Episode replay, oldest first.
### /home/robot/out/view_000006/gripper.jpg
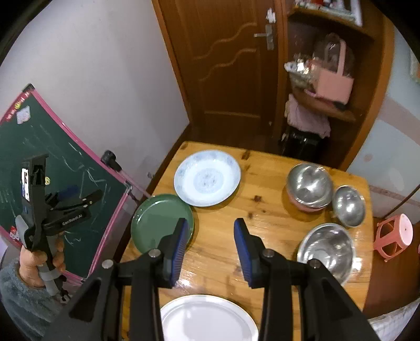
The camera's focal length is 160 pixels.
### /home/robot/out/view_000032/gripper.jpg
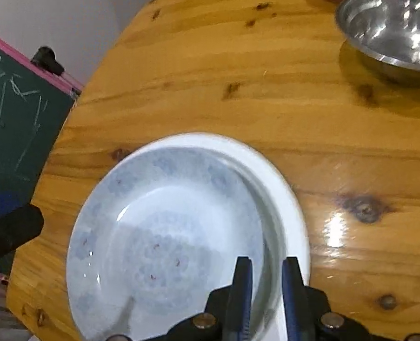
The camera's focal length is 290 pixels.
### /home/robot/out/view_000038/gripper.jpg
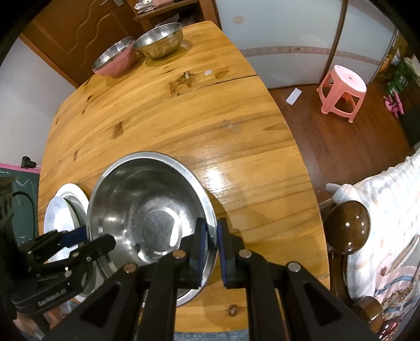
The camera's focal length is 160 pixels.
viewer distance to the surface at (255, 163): 16.4 cm
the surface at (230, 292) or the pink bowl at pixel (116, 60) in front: the surface at (230, 292)
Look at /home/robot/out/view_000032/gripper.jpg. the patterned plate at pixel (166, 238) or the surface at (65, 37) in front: the patterned plate at pixel (166, 238)
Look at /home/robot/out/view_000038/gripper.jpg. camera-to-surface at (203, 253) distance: 7.9 cm
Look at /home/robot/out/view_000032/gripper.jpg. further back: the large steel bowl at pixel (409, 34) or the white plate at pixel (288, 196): the large steel bowl
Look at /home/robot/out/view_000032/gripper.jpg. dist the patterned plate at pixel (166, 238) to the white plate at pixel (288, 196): 10.1 cm
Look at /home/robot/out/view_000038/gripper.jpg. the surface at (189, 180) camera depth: 11.6 cm
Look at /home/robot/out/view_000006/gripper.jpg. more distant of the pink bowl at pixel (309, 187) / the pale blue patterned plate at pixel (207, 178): the pale blue patterned plate
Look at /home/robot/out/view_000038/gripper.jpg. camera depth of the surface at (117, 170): 13.8 cm
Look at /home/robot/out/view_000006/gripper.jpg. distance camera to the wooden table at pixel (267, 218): 34.4 cm
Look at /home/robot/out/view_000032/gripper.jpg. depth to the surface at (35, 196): 35.1 cm
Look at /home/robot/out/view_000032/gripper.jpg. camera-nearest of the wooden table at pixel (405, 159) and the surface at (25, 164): the wooden table at pixel (405, 159)
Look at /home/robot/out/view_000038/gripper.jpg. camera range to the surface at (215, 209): 16.1 cm
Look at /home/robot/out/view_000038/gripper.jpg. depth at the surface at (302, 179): 14.9 cm
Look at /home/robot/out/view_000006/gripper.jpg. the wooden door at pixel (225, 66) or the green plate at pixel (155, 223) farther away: the wooden door
